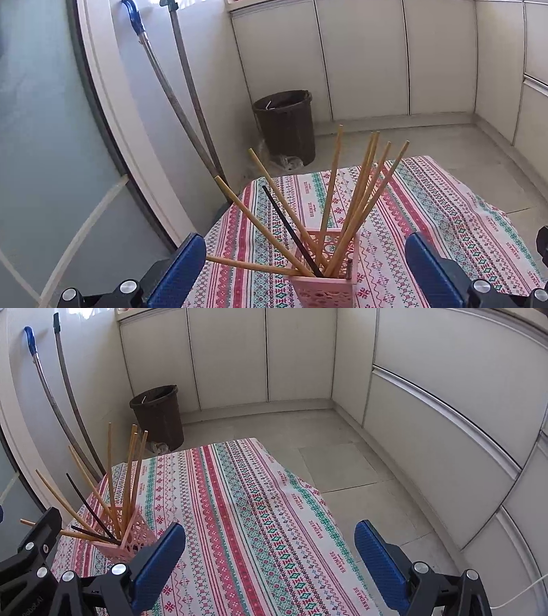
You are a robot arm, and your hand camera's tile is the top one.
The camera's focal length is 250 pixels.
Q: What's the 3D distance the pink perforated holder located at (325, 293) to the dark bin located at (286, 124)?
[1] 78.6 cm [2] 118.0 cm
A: [1] 78.6 cm
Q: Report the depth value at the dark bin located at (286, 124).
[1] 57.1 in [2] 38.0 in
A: [2] 38.0 in
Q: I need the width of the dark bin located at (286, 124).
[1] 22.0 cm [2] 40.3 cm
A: [1] 22.0 cm
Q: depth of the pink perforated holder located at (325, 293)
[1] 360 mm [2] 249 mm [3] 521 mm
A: [2] 249 mm
